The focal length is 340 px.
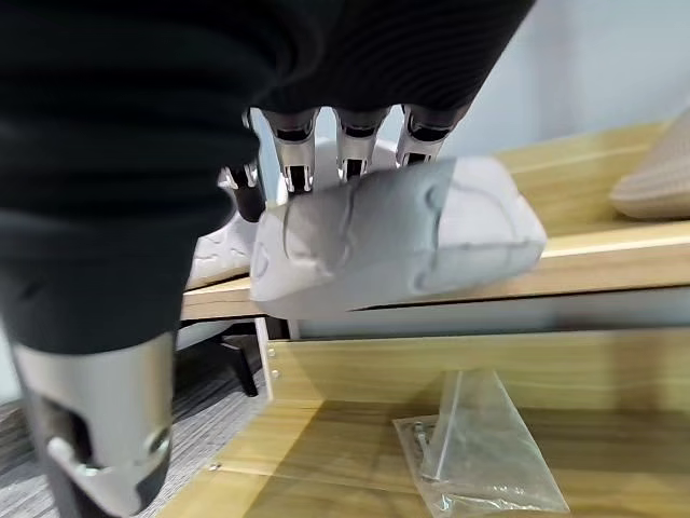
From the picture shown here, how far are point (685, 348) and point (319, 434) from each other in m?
0.382

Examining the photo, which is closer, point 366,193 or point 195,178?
point 195,178

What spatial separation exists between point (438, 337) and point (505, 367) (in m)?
0.077

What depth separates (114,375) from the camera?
5.8 centimetres

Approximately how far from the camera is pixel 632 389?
34.5 cm

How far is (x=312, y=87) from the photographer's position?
76 millimetres

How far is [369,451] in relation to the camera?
34.8 centimetres

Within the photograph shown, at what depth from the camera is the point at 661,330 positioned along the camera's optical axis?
336 millimetres

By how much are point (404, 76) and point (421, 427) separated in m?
0.358

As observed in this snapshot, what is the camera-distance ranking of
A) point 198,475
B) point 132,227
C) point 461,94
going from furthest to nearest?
point 198,475 > point 461,94 > point 132,227

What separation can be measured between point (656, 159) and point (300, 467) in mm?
389

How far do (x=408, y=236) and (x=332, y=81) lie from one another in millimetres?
50

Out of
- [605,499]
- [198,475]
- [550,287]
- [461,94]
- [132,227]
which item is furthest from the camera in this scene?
[198,475]

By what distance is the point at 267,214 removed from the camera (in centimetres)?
13.7

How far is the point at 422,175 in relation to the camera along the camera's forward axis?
110mm

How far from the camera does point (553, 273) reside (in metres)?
0.140

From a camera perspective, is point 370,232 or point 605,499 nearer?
point 370,232

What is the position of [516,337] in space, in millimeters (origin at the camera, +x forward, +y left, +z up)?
(379, -209, -68)

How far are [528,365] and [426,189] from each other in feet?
1.150

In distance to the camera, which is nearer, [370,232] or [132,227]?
[132,227]

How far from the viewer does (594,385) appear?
1.167 ft

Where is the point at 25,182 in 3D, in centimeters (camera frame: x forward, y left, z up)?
(4.4, 4.0, 1.2)

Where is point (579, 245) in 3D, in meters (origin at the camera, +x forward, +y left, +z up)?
(0.138, -0.101, 0.012)
